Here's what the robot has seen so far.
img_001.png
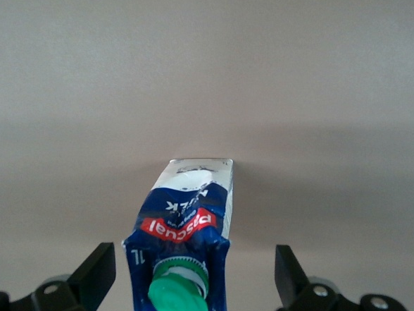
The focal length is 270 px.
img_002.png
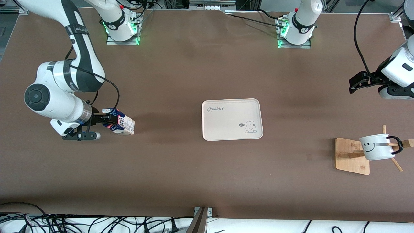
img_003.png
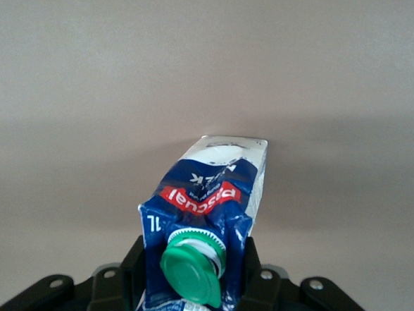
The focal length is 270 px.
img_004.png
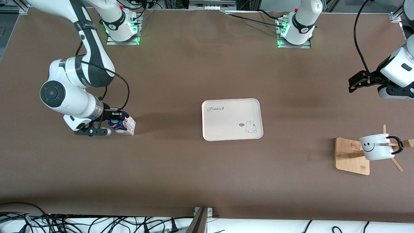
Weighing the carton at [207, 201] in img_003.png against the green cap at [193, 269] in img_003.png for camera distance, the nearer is the green cap.
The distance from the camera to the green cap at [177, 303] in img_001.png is 0.139 m.
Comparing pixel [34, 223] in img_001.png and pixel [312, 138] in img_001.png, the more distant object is pixel [34, 223] in img_001.png.
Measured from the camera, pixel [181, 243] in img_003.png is 0.131 m away.
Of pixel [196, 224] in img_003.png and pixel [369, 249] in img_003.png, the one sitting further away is pixel [369, 249] in img_003.png.
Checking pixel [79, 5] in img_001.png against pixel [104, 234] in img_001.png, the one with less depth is pixel [79, 5] in img_001.png.
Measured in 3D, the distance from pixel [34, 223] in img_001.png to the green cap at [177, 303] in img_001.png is 0.300 m.
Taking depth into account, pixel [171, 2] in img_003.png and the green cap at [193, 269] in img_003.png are 0.261 m apart.
